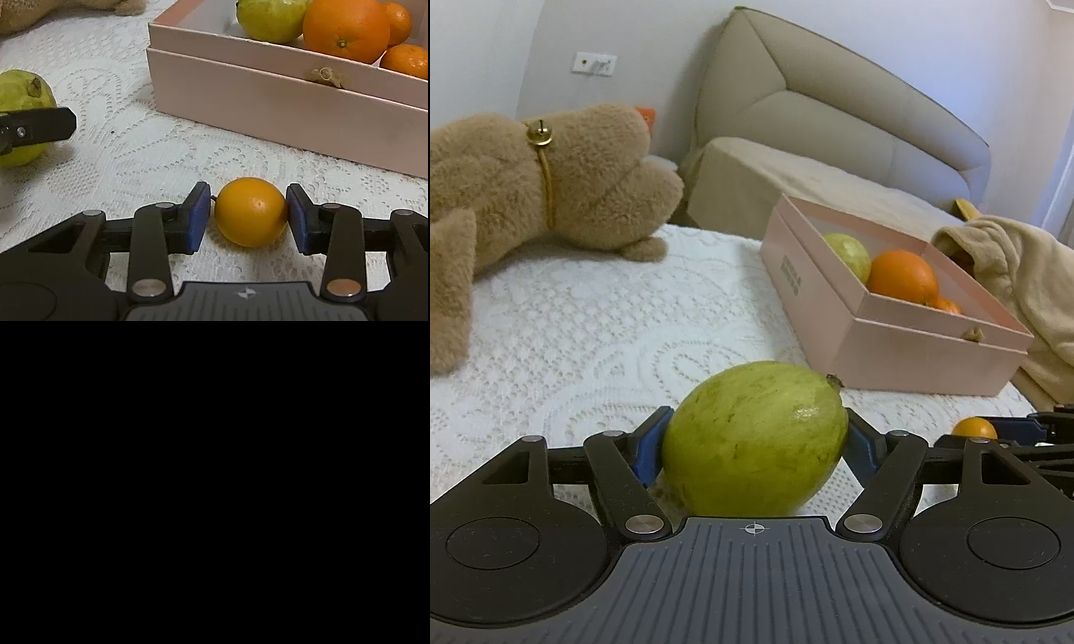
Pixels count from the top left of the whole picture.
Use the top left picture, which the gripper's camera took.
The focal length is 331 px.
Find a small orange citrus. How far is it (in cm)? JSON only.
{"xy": [252, 211], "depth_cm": 12.7}
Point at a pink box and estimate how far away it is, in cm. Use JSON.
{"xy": [313, 102], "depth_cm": 17.8}
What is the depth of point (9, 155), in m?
0.15
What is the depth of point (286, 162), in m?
0.20
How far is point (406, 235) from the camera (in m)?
0.07
